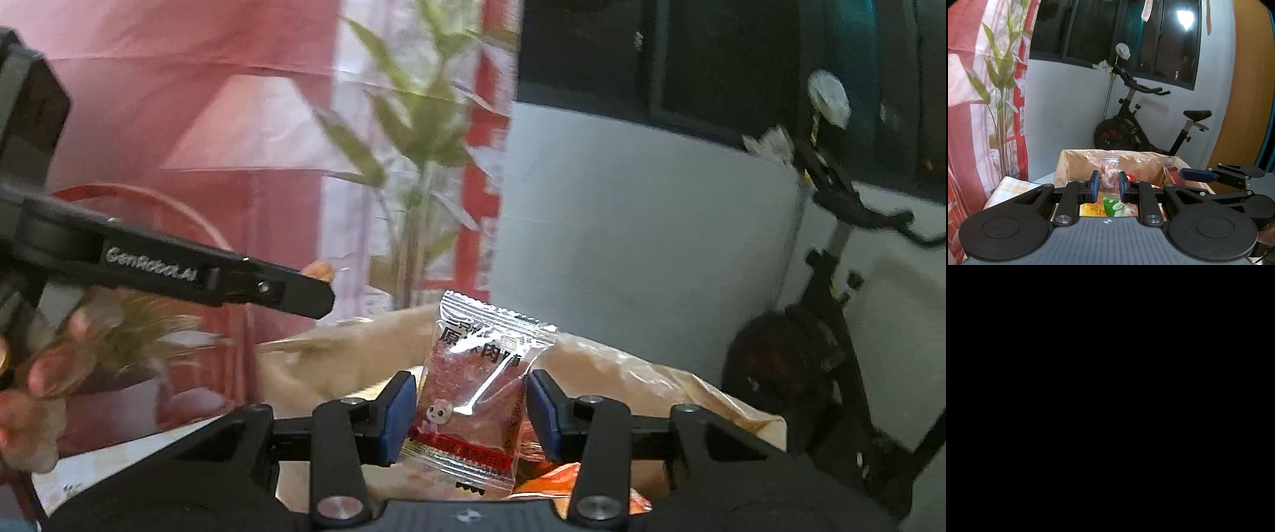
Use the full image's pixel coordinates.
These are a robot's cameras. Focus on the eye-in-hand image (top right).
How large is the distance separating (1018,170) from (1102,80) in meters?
1.232

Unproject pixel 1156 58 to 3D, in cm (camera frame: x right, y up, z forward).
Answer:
(53.6, 88.7, 145.4)

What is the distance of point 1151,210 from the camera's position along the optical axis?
0.065 metres

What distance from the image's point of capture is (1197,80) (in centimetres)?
117.5

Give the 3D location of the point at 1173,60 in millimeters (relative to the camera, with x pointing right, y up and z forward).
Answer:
(679, 827, 1336)

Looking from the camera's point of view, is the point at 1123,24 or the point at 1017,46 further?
the point at 1123,24

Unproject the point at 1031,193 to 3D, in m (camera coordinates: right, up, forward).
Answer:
(-0.048, -0.035, 0.083)

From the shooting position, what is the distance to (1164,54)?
1.388m

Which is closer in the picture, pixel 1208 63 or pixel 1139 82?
pixel 1208 63

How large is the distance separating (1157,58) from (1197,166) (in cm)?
119.8

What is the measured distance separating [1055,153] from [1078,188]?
1.293 metres

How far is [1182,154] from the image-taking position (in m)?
1.350

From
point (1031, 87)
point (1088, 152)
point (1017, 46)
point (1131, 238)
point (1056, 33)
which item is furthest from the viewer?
point (1056, 33)

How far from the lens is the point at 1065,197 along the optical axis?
81mm

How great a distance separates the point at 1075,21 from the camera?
43.70 inches

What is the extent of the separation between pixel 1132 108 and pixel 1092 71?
535 millimetres

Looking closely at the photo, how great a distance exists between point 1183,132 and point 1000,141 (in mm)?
1190

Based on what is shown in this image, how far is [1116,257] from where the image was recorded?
1.53 inches

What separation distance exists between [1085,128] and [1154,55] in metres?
1.106

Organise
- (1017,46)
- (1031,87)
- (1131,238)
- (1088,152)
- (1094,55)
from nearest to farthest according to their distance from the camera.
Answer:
(1131,238) → (1088,152) → (1017,46) → (1031,87) → (1094,55)

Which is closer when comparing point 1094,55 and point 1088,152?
point 1088,152

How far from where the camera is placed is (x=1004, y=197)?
15.19 inches

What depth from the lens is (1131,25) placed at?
60.63 inches
